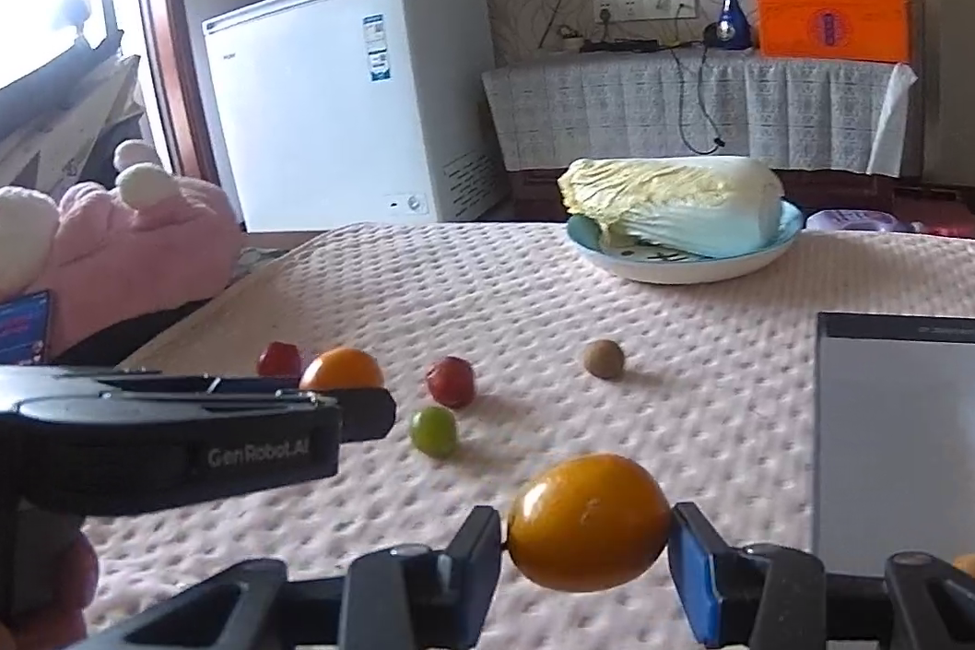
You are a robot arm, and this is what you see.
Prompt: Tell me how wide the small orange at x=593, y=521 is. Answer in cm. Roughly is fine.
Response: 3

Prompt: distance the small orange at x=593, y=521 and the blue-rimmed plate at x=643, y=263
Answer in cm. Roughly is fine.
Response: 39

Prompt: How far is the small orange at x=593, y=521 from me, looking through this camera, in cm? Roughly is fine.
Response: 13

